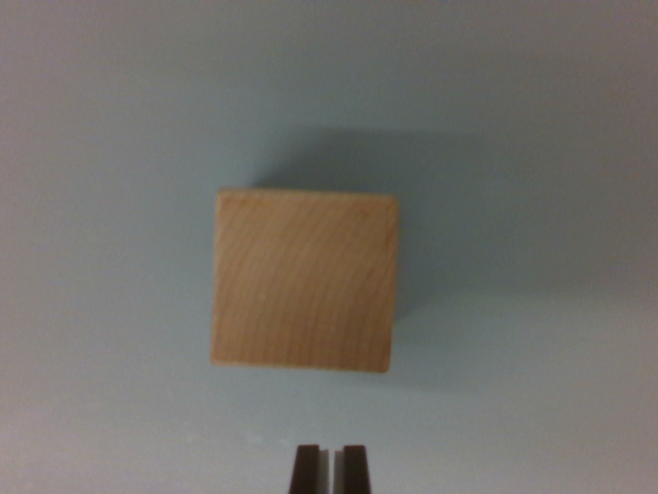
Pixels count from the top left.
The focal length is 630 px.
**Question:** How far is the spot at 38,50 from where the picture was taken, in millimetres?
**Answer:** It's 189 millimetres away.

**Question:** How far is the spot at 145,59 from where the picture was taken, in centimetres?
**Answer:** Its depth is about 18.9 centimetres.

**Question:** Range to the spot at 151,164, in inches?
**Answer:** 7.5 inches from the camera.

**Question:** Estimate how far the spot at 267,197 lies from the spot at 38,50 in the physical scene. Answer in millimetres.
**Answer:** I'd say 93 millimetres.

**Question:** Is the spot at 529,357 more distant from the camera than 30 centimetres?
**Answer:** No.

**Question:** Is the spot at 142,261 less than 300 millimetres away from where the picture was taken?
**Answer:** Yes.

